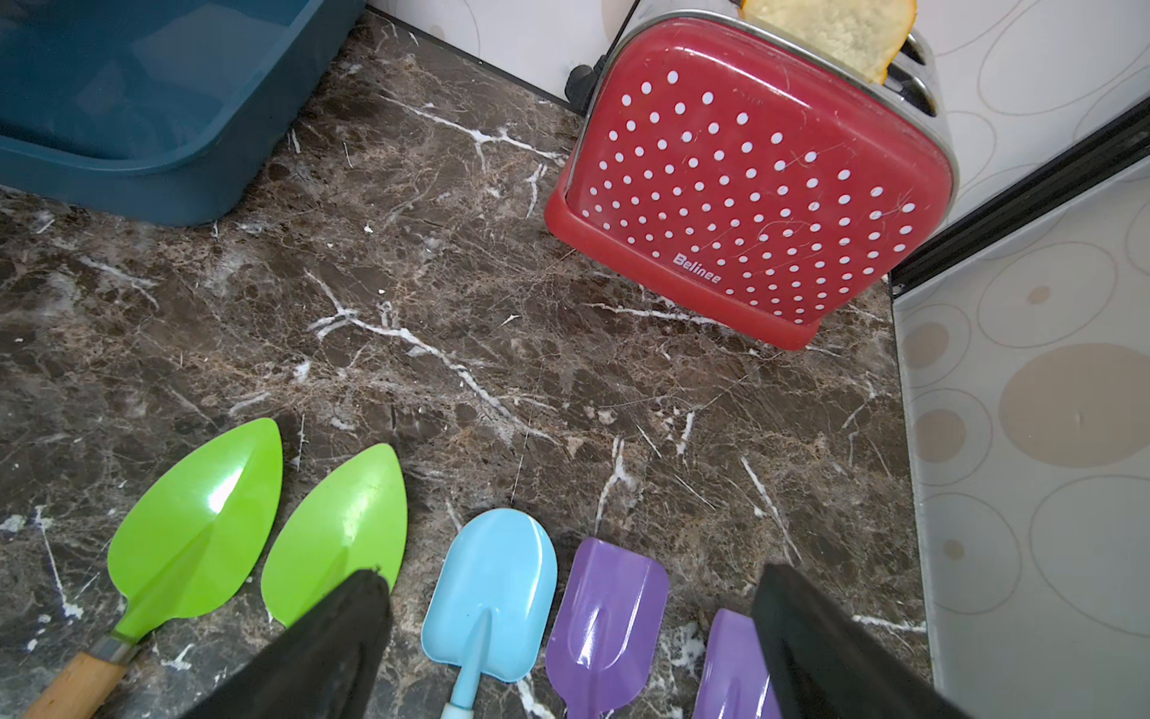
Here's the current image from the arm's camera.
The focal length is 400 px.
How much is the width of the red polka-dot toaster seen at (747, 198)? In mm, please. Best guess: 238mm.
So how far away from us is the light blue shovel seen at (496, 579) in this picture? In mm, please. It's 255mm away.
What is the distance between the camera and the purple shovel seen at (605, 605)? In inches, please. Approximately 10.2in.
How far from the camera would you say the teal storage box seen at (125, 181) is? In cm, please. Around 23.6cm.
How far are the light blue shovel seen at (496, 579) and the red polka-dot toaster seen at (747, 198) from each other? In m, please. That's roughly 0.291m.
